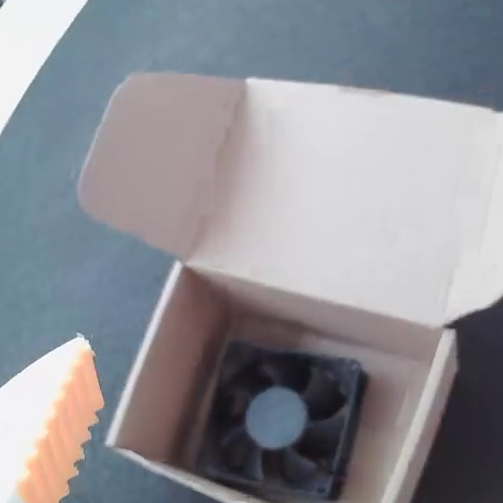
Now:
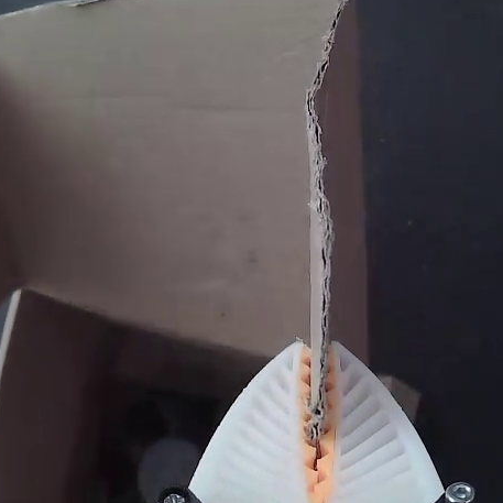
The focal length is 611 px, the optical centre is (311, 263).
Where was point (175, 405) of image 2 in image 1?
[282, 365]
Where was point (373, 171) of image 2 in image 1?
hidden
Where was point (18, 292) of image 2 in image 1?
[177, 267]
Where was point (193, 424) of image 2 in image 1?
[296, 378]
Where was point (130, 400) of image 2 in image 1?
[243, 361]
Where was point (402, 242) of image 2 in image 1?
hidden
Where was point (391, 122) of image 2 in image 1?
hidden
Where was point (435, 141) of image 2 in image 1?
hidden
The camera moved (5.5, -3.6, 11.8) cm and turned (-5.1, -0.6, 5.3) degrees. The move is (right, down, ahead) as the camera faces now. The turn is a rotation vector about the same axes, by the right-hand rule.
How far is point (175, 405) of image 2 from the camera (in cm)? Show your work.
Same point in image 1: (282, 365)
Lens distortion: too large to triangulate
Depth ≈ 28.1 cm
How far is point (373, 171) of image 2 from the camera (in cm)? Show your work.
Same point in image 1: hidden, so can't triangulate
Depth ≈ 31.6 cm
